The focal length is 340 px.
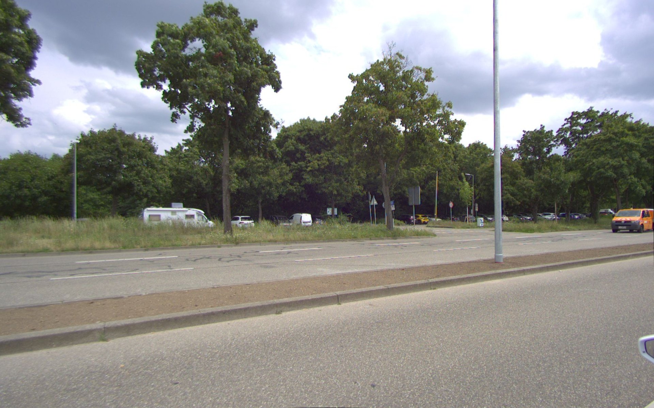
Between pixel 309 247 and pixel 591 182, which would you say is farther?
pixel 591 182

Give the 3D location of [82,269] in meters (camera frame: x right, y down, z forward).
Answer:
(-5.85, 1.44, 7.95)

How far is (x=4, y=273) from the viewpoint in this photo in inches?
291

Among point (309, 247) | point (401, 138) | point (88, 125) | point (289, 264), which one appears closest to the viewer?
point (289, 264)

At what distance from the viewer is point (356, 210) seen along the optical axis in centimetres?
6536

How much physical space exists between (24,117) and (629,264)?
23492 millimetres

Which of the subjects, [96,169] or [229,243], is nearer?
[229,243]

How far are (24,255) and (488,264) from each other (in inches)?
573

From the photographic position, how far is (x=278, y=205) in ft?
145

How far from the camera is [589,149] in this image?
124ft

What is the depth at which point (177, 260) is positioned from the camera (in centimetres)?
972

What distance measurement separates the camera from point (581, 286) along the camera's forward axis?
635 cm

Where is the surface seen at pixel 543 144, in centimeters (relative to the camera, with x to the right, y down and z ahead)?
(3221, -894, 5047)

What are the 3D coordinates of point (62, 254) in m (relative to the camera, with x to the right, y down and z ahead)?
(-9.27, 1.61, 11.63)

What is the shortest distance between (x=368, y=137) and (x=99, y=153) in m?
22.4

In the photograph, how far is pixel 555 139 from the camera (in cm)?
4452

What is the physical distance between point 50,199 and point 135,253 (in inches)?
1143

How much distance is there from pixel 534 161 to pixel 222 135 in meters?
48.2

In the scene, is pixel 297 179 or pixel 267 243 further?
pixel 297 179

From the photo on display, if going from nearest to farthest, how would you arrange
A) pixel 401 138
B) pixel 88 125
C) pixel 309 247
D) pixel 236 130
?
pixel 309 247 < pixel 236 130 < pixel 401 138 < pixel 88 125

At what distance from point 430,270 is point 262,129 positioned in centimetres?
1596

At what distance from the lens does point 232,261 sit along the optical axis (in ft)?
30.6

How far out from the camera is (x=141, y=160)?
35984 millimetres
